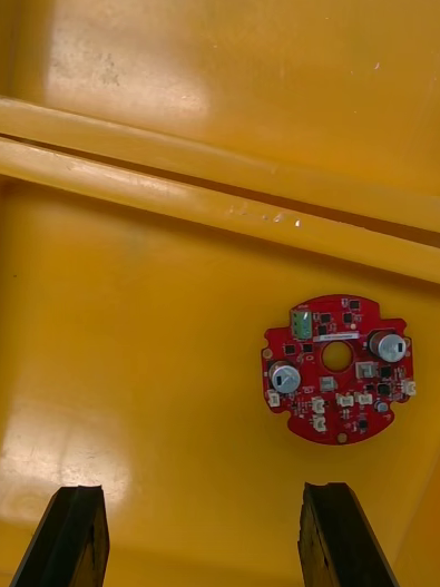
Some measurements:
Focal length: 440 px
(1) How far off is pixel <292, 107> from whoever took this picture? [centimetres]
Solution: Estimated at 24.3 cm.
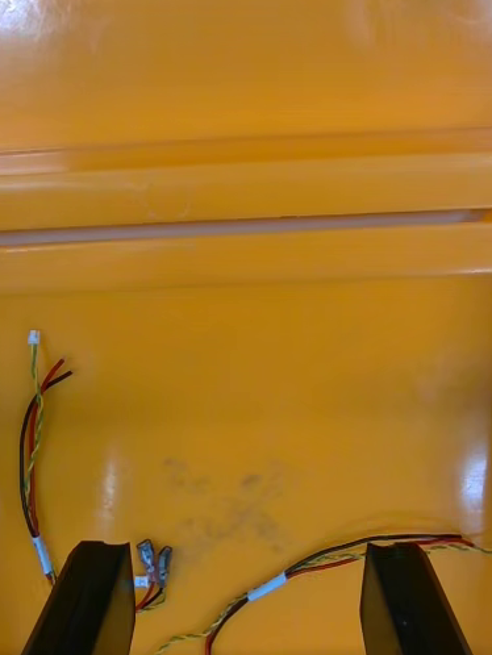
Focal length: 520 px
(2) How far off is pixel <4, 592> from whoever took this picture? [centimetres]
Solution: Estimated at 27.8 cm.
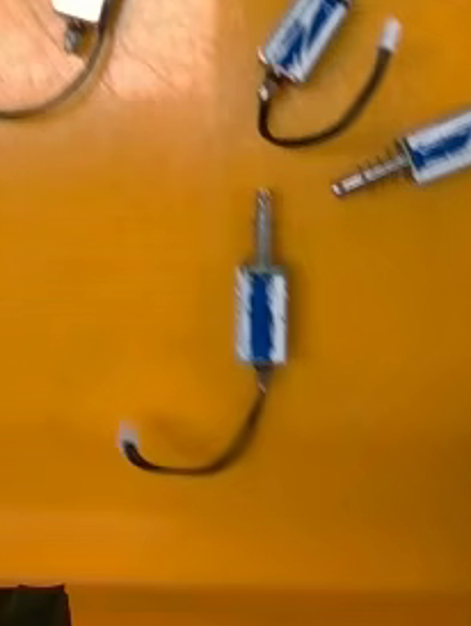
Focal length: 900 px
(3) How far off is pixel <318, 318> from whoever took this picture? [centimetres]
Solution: Estimated at 28.5 cm.
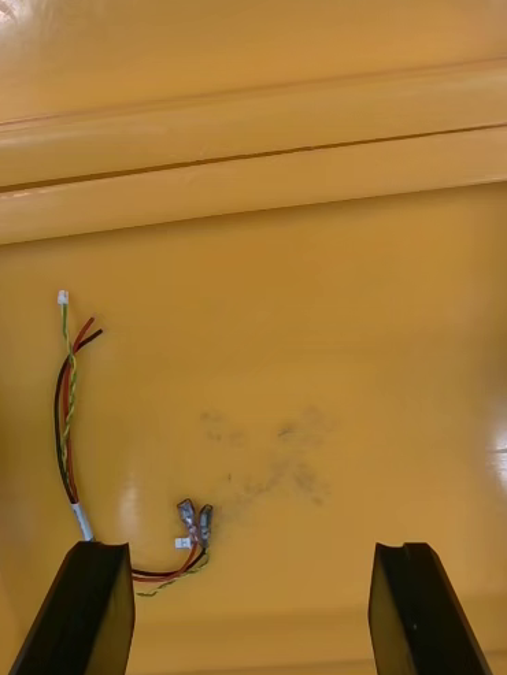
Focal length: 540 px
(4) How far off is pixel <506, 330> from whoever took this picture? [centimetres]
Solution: Estimated at 23.6 cm.
